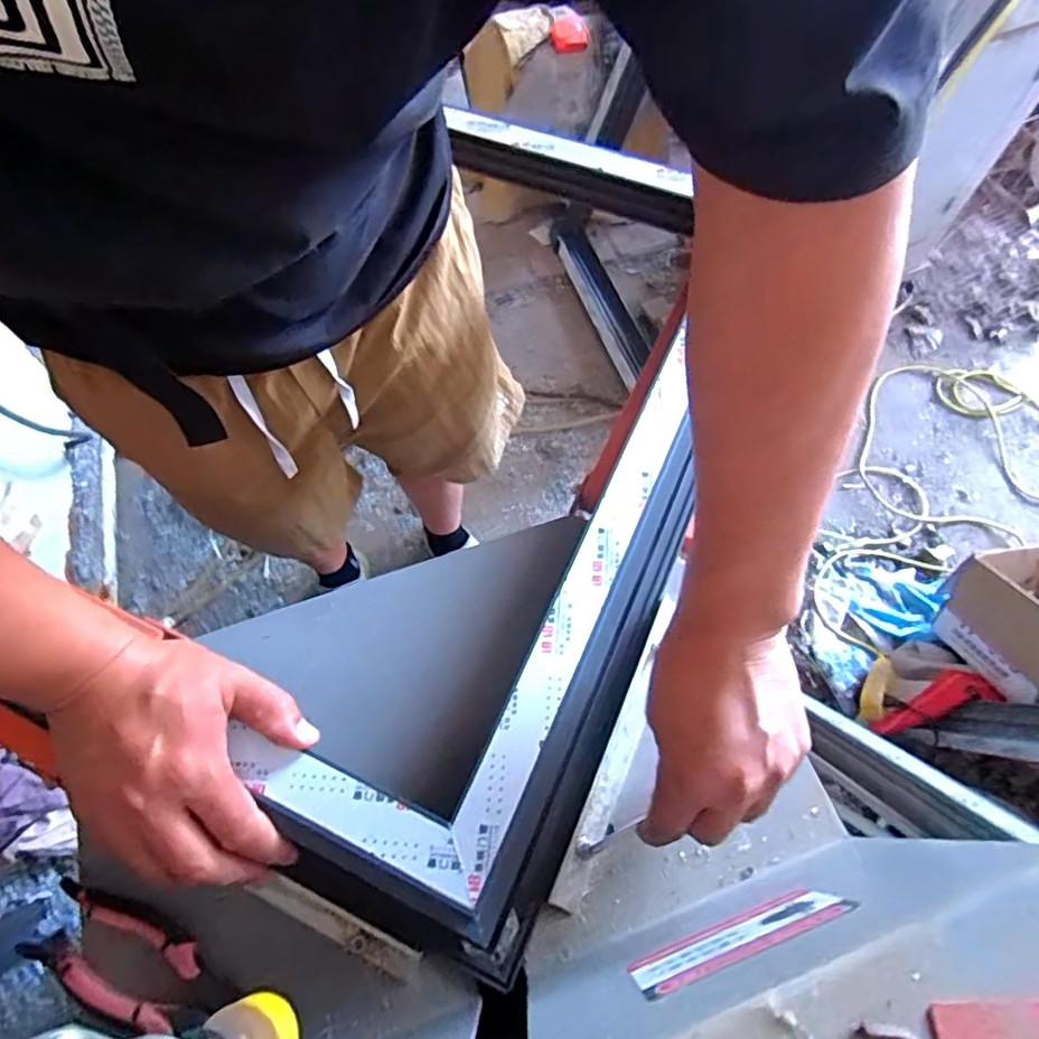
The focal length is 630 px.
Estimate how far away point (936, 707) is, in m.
1.105
